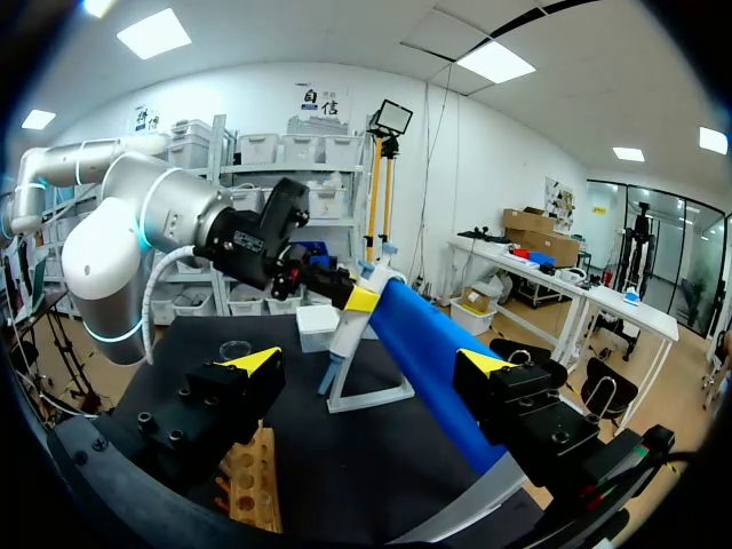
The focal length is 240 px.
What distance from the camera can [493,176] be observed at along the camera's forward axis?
9.010 ft

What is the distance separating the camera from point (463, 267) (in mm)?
2839

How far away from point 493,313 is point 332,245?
1694 mm

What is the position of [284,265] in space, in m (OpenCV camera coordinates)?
(-0.084, -0.002, 0.223)

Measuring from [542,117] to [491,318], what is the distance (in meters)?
2.906

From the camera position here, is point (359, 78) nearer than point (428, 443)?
No

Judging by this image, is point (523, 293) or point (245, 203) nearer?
point (245, 203)

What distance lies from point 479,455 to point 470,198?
3022 mm

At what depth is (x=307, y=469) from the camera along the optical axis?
0.250m

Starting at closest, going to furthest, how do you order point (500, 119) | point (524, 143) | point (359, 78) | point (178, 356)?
1. point (178, 356)
2. point (359, 78)
3. point (500, 119)
4. point (524, 143)

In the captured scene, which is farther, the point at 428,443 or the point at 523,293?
the point at 523,293

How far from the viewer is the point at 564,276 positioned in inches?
50.08

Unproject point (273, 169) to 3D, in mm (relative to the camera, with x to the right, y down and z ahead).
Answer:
(-699, -704, 1540)

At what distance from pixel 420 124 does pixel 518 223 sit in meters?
1.727

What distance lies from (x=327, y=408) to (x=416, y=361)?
28.5 centimetres

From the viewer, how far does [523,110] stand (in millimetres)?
2269

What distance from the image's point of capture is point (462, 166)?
101.45 inches

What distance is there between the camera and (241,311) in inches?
67.97

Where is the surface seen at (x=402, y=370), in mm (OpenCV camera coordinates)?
(29, 96, 211)

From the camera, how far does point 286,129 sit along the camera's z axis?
6.332ft

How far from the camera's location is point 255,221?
209mm

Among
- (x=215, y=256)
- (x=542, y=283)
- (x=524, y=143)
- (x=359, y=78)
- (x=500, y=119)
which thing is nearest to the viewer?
(x=215, y=256)

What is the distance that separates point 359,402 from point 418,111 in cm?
275.3
